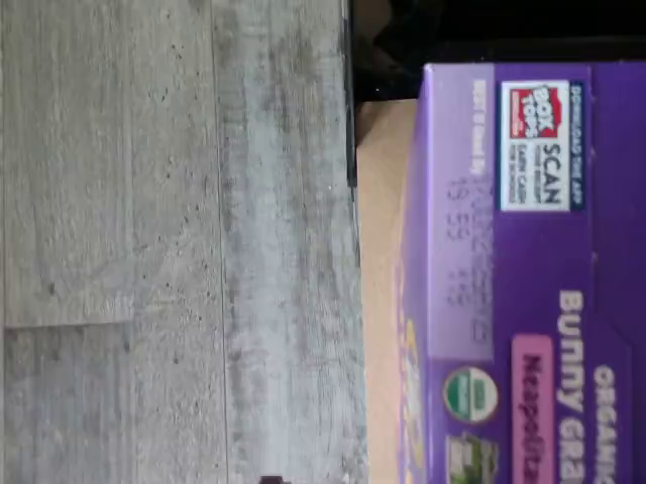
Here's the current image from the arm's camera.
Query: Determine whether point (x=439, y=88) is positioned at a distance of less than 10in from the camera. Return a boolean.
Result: true
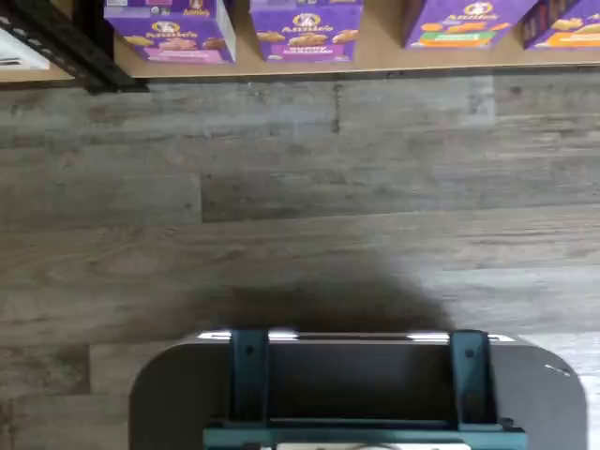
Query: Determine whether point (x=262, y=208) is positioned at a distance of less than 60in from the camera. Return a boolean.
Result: true
